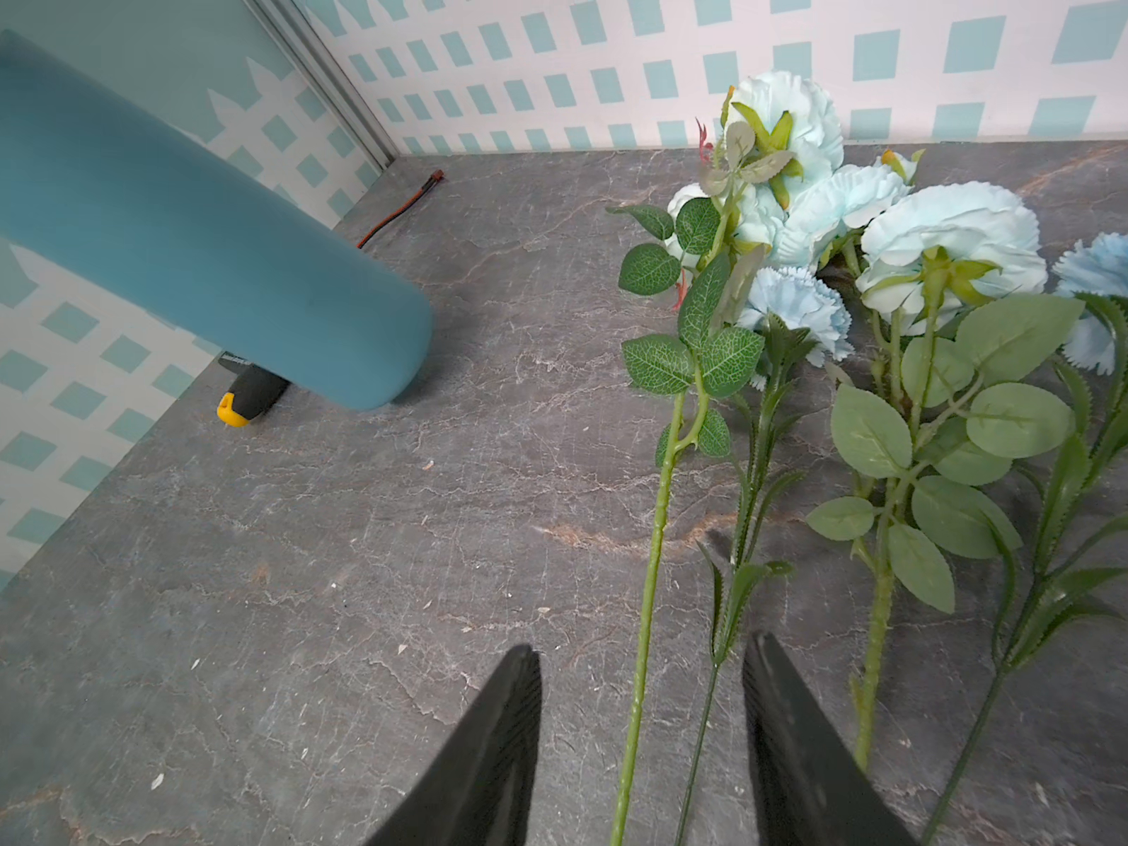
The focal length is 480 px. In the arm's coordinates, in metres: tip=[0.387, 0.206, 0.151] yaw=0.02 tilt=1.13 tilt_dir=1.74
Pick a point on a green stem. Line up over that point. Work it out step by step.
Green stem: at (712, 661)
Going straight down, the gripper lands at: (738, 742)
Error right in the image ≈ -0.004 m
Error up in the image ≈ 0.025 m
Image right, in the arm's axes = (cos(yaw), sin(yaw)) = (cos(0.02), sin(0.02)) = (1.000, 0.020)
Image up, in the arm's axes = (-sin(yaw), cos(yaw)) = (-0.020, 1.000)
Move = error right × image right + error up × image up = -0.004 × (1.000, 0.020) + 0.025 × (-0.020, 1.000) = (-0.005, 0.025) m
New position = tip + move = (0.387, 0.206) + (-0.005, 0.025) = (0.382, 0.231) m
Length of the move = √((-0.005)² + 0.025²) = 0.025 m
Lined up already (within 0.02 m)? 0.025 ≥ 0.02, so no
